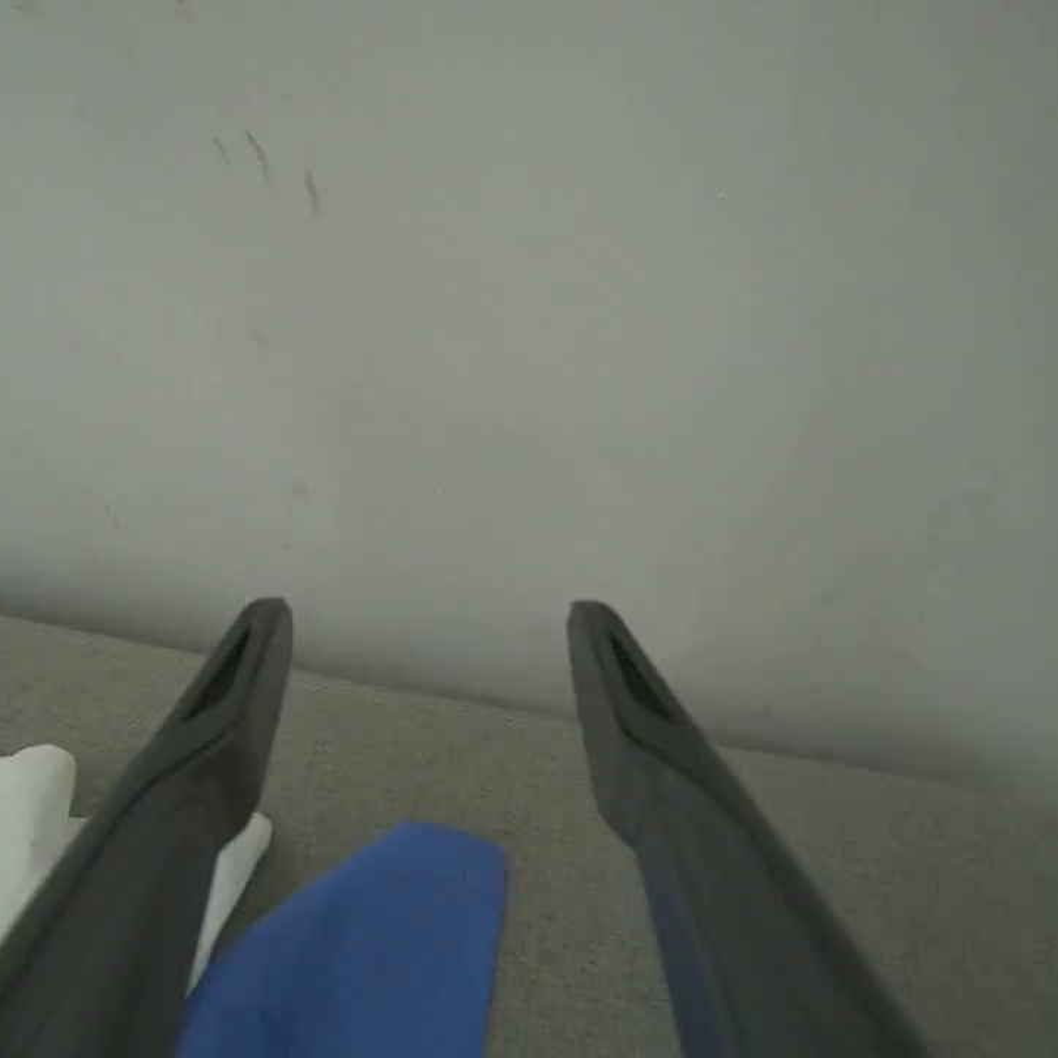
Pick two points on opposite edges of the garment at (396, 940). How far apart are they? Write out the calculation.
Real span: about 8.6 cm
Edges: (237, 940), (495, 940)
Span in the image = 495 - 237 = 258 px
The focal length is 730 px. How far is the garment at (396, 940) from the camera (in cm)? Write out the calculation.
Depth = focal length * real span / span in the image = 730 * 8.6 / 258 = 24.3 cm
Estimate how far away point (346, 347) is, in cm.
28.5
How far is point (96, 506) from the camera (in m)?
0.393
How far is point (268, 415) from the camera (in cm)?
31.9
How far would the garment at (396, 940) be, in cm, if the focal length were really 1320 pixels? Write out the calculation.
Depth = focal length * real span / span in the image = 1320 * 8.6 / 258 = 44.0 cm
